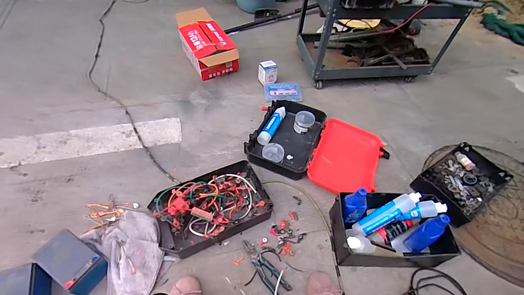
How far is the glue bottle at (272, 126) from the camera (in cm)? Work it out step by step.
Opposite edges: (284, 107), (260, 144)
True span ≈ 19.1 cm
Apparent span = sqrt((284 - 260)^2 + (144 - 107)^2) = 44 px
Focal length ≈ 270 px
Distance from the camera = focal length * true span / apparent span = 270 * 19.1 / 44 = 117.2 cm
